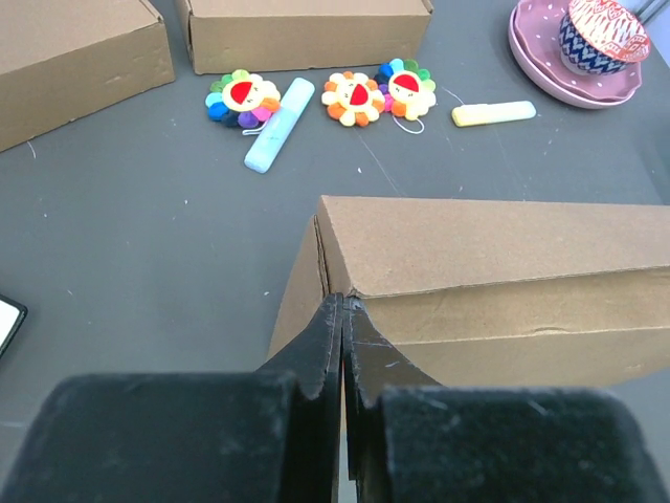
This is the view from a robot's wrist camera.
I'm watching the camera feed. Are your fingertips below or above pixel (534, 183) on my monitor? below
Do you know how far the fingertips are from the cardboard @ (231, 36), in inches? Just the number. 13.4
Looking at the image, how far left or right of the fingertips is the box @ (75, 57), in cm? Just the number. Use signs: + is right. -21.1
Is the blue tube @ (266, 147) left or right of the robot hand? left
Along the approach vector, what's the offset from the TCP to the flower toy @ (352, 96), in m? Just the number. 0.316
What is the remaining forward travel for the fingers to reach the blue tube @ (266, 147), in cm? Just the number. 23.6
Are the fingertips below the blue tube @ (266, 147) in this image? yes
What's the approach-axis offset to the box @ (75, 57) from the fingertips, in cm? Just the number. 23.8
